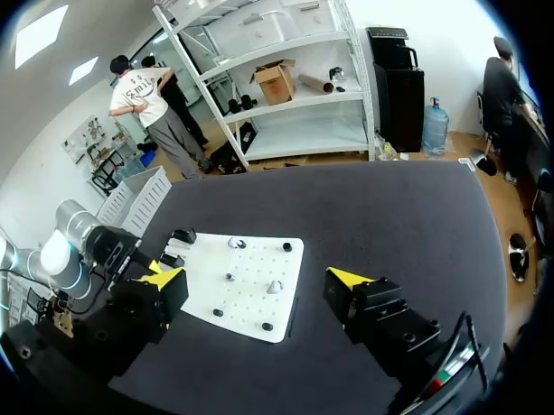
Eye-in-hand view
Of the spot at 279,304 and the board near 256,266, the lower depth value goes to the spot at 279,304.
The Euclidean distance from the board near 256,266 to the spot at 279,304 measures 7.3 centimeters.
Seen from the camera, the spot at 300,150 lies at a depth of 150.4 centimeters.
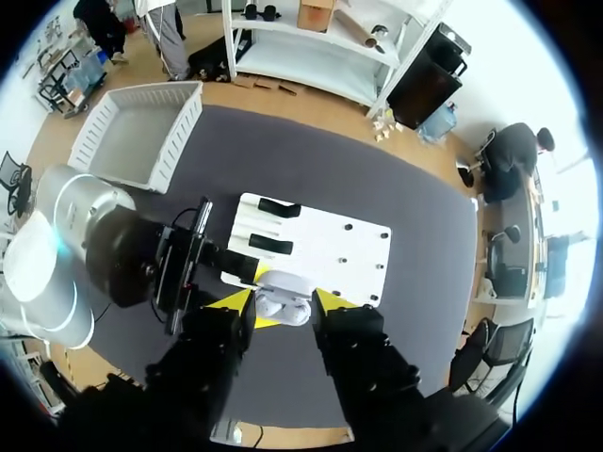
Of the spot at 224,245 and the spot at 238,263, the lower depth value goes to the spot at 238,263.
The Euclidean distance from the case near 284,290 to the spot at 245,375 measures 28.8 centimeters.
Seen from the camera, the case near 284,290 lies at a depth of 14.1 centimeters.
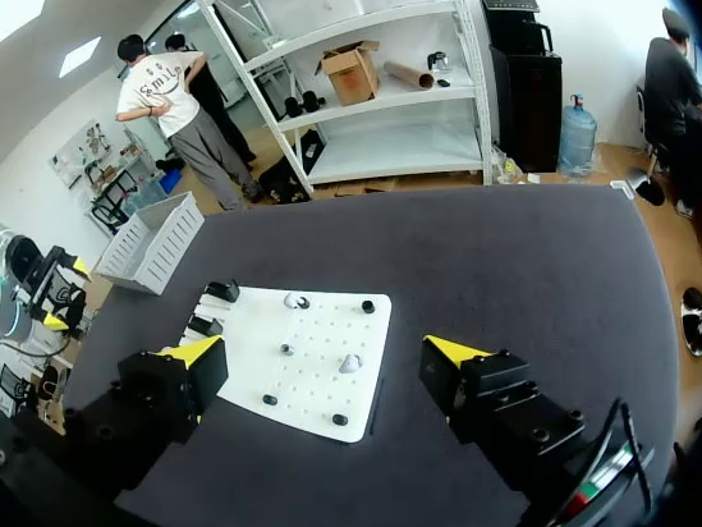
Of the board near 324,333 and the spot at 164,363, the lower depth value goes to the spot at 164,363.
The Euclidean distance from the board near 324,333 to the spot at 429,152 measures 144.2 centimeters.
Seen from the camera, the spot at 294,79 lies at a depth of 146.9 centimeters.
